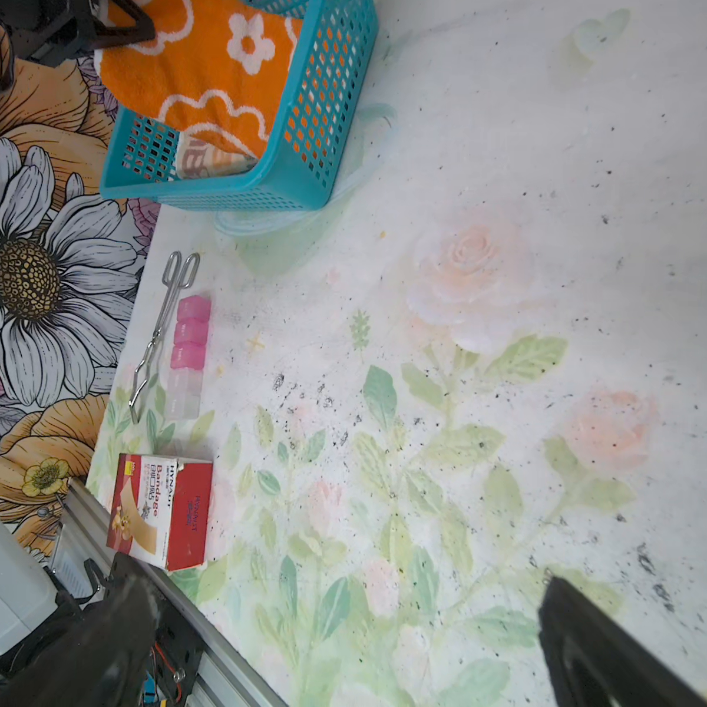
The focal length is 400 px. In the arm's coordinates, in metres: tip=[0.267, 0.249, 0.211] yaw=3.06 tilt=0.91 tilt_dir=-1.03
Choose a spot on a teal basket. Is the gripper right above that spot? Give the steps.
Teal basket: at (291, 178)
Where the gripper would land: (531, 519)
Error right in the picture ≈ -0.154 m
Error up in the picture ≈ 0.264 m
Picture right, in the arm's axes = (cos(yaw), sin(yaw)) = (cos(3.06), sin(3.06)) = (-0.997, 0.082)
Picture up, in the arm's axes = (-sin(yaw), cos(yaw)) = (-0.082, -0.997)
Move = error right · picture right + error up · picture up = -0.154 · (-0.997, 0.082) + 0.264 · (-0.082, -0.997) = (0.132, -0.276) m
Target = tip + move = (0.267, 0.249) + (0.132, -0.276) = (0.399, -0.027) m
Distance to move = √(0.132² + (-0.276)²) = 0.306 m
Lined up (within 0.02 m)? 0.306 ≥ 0.02, so no
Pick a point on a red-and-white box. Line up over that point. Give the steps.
Red-and-white box: at (162, 489)
Where the gripper would land: (531, 519)
Error right in the picture ≈ -0.355 m
Error up in the picture ≈ 0.013 m
Picture right, in the arm's axes = (cos(yaw), sin(yaw)) = (cos(3.06), sin(3.06)) = (-0.997, 0.082)
Picture up, in the arm's axes = (-sin(yaw), cos(yaw)) = (-0.082, -0.997)
Move = error right · picture right + error up · picture up = -0.355 · (-0.997, 0.082) + 0.013 · (-0.082, -0.997) = (0.353, -0.042) m
Target = tip + move = (0.267, 0.249) + (0.353, -0.042) = (0.620, 0.207) m
Distance to move = √(0.353² + (-0.042)²) = 0.355 m
Lined up before the move (within 0.02 m)? 0.355 ≥ 0.02, so no
